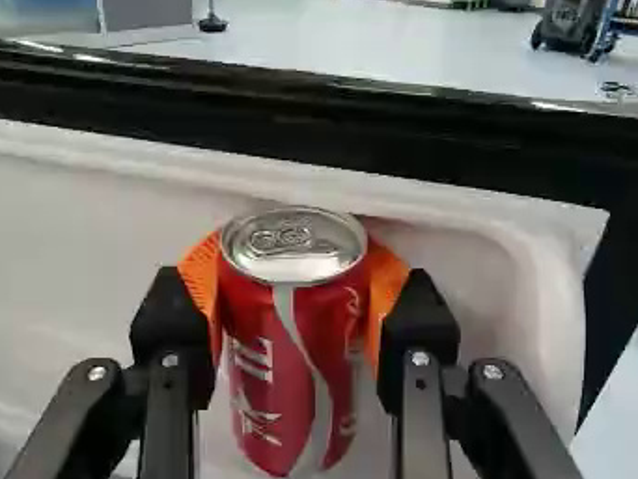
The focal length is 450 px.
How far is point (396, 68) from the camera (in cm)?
373.6
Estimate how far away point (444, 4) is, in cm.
680.8
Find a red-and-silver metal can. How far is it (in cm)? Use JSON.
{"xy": [291, 267], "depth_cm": 15.6}
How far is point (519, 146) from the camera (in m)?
0.164
